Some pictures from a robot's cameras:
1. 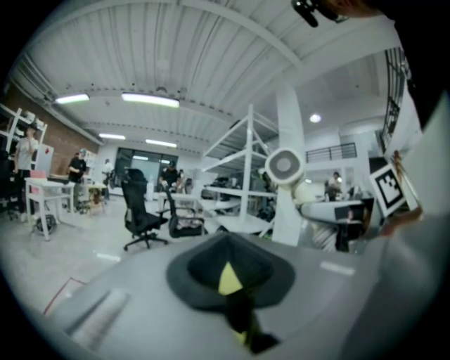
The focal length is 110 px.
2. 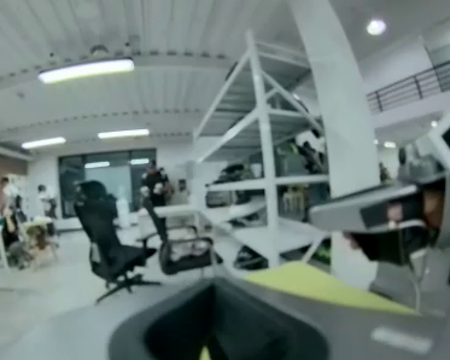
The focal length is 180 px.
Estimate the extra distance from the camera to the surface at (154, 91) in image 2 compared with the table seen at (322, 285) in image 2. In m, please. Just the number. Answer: 2.57
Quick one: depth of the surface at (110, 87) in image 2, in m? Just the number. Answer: 2.62
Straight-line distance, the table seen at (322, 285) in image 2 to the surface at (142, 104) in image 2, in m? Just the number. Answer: 4.13
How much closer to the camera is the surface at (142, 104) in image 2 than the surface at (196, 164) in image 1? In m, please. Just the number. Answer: 1.90
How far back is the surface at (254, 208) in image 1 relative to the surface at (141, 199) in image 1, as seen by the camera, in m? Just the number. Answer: 3.23
